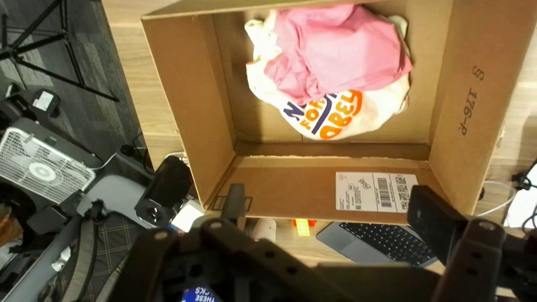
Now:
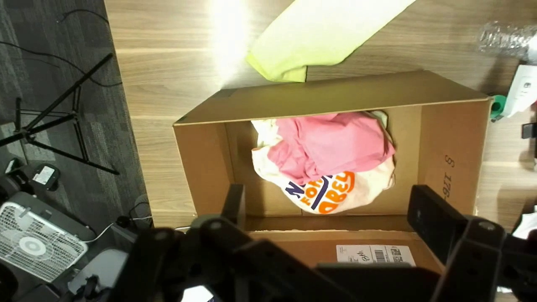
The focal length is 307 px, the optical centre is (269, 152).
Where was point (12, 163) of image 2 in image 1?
[10, 88]
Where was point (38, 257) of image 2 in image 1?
[50, 182]
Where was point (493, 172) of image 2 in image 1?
[525, 95]
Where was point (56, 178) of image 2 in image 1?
[56, 104]
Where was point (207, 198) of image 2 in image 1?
[191, 114]
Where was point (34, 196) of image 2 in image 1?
[37, 122]
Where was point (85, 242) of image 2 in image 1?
[93, 169]
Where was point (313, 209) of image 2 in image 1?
[313, 133]
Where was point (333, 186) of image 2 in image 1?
[337, 108]
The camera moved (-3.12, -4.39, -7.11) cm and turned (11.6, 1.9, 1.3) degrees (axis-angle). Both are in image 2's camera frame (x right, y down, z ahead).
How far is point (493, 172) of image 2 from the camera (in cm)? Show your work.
Same point in image 1: (525, 95)
Lens distortion: small
With the camera's turn undone = (525, 95) rotated by (-11.6, -1.9, -1.3) degrees = (503, 153)
Parallax in y = 153 - 172 = -19 px
Pixels from centre = 153 - 152 = 1 px
Depth = (focal length * move down - pixels from centre * move ahead) / parallax = (307 * (-4.39) - 1 * (-7.11)) / (-19) = (-1347.73 - (-7.11)) / (-19) = -1340.62 / (-19) = 70.6 cm
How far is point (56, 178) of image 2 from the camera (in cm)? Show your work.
Same point in image 1: (56, 104)
Lens distortion: small
With the camera's turn undone = (56, 104) rotated by (-11.6, -1.9, -1.3) degrees = (42, 171)
Parallax in x = 42 - 56 = -14 px
Pixels from centre = 42 - 269 = -227 px
Depth = (focal length * move right - pixels from centre * move ahead) / parallax = (307 * (-3.12) - (-227) * (-7.11)) / (-14) = (-957.84 - 1613.97) / (-14) = -2571.81 / (-14) = 183.7 cm
